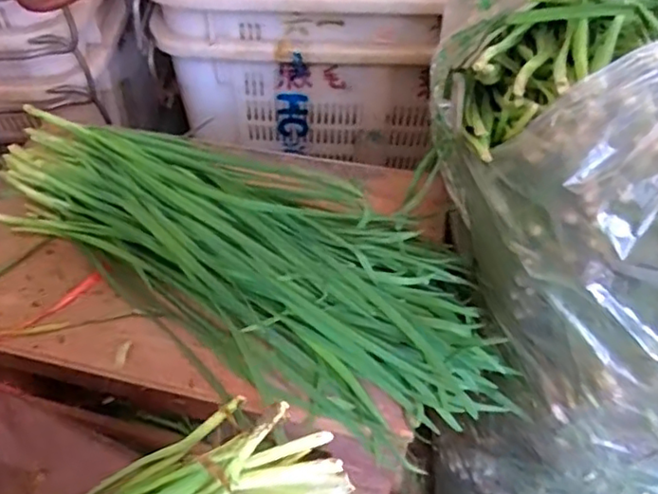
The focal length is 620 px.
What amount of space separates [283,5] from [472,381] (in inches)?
21.80

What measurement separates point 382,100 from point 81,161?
1.619 feet

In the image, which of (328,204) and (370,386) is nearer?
(370,386)

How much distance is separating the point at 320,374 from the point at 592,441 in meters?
0.207

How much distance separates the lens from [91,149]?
0.580 meters

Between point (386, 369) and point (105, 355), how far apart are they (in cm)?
24.3

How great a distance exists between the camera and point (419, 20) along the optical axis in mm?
832

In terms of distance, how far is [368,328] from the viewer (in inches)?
20.56

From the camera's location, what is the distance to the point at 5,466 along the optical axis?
445 millimetres

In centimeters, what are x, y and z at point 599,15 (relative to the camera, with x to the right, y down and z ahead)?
(17.8, -15.3, 42.8)

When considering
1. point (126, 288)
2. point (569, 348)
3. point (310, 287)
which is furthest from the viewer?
point (126, 288)

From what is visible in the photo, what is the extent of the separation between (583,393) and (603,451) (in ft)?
0.222

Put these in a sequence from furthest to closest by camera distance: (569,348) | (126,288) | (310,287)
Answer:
(126,288)
(310,287)
(569,348)

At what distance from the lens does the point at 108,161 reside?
0.574 metres

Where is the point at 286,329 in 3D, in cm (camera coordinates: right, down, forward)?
(-3.7, 7.1, 53.2)

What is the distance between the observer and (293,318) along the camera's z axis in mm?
530

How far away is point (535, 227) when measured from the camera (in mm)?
419

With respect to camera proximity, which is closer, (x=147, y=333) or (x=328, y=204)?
(x=147, y=333)

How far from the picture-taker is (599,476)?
0.495 m

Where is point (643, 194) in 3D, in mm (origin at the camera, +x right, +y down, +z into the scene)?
(175, -29, 361)

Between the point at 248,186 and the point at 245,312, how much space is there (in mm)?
130

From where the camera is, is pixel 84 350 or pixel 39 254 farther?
pixel 39 254

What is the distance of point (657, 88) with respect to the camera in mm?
375
